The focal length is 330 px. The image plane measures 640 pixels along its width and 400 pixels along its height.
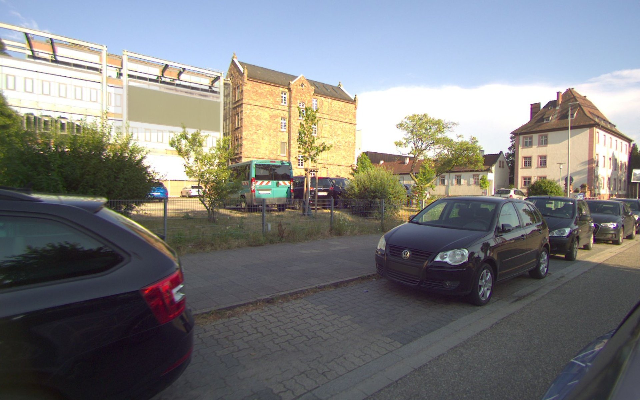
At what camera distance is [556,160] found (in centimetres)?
5253

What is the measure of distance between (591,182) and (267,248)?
5871cm

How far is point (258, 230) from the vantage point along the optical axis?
9502 millimetres

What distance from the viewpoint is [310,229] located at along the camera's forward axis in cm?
1023

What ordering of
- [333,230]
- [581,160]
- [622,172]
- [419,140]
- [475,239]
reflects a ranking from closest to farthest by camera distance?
[475,239] → [333,230] → [419,140] → [581,160] → [622,172]

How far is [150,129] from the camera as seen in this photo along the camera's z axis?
4140 cm

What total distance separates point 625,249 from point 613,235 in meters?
1.45

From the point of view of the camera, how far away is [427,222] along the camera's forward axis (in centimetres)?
538

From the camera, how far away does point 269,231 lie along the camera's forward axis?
916 cm

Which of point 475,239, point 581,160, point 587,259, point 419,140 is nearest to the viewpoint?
point 475,239

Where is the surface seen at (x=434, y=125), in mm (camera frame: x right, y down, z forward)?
(5668, -3231, 15793)

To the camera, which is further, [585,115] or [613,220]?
[585,115]

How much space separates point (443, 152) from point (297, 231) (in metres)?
11.6

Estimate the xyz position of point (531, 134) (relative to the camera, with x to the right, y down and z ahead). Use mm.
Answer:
(36171, -9974, 55378)

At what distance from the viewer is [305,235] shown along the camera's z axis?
31.6 feet

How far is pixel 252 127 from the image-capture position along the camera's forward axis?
49377 millimetres

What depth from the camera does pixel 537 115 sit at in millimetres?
56510

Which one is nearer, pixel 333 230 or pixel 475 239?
pixel 475 239

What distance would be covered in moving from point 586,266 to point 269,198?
7.47 metres

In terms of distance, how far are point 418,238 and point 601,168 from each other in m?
61.4

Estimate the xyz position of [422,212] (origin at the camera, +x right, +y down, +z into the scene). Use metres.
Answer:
(1.93, 0.29, 5.97)

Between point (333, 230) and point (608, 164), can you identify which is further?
point (608, 164)

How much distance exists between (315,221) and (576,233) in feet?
23.7
